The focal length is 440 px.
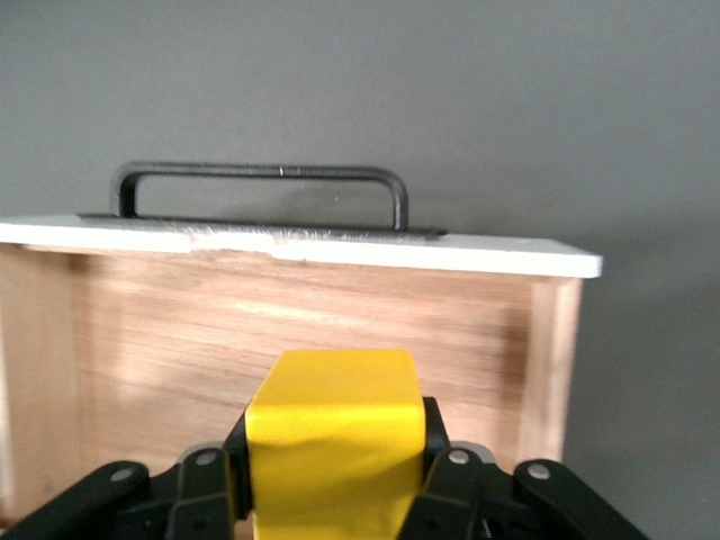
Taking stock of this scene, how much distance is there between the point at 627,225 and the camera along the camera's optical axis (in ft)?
1.09

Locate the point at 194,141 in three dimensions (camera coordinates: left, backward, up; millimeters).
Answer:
(142, -364, 110)

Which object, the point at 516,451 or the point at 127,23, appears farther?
the point at 127,23

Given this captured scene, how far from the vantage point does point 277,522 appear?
0.13 meters

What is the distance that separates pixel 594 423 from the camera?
1.212ft

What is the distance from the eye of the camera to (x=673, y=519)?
374 mm

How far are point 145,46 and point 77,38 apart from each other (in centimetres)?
6.1

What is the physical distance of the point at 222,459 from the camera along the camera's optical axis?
0.12m

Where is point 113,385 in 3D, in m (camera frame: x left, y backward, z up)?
(0.177, -0.306, -0.081)

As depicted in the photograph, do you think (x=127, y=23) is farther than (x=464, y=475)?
Yes

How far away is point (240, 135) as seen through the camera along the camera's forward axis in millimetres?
358

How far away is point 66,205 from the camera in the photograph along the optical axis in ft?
1.29

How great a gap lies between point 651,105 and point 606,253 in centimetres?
11.2

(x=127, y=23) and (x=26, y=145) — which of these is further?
(x=26, y=145)

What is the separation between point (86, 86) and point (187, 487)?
1.274ft

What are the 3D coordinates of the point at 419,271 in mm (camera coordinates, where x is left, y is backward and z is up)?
(-34, -266, 0)

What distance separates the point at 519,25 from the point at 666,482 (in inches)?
15.49

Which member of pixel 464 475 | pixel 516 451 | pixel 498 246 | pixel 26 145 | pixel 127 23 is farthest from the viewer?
pixel 26 145

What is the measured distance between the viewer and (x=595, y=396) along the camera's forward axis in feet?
1.20

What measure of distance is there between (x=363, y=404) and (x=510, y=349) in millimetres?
164

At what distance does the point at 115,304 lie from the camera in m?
0.29

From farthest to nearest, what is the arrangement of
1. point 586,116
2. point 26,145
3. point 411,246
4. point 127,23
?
point 26,145 > point 127,23 > point 586,116 > point 411,246

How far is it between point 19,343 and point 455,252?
263 millimetres
